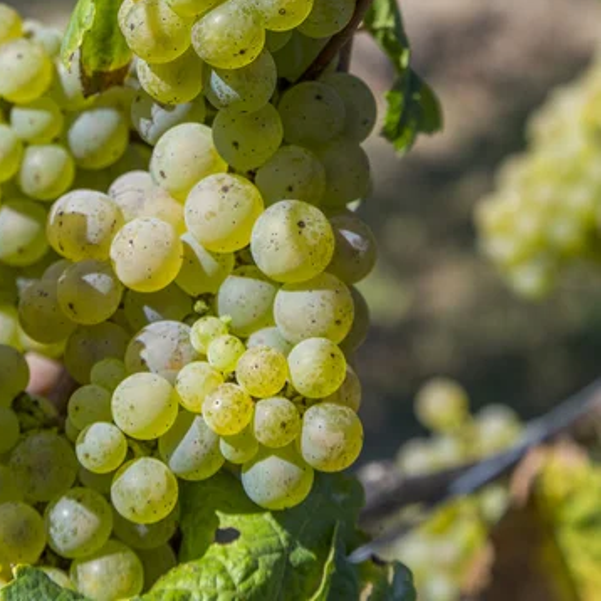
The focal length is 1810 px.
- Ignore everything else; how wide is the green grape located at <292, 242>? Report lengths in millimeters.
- It measures about 14 millimeters.
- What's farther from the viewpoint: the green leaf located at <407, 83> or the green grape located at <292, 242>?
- The farther one is the green leaf.
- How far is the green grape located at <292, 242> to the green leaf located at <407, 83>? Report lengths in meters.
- They're about 0.082 meters apart.
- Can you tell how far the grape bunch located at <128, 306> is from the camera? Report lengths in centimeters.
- The grape bunch located at <128, 306> sits about 33.7 centimeters away.
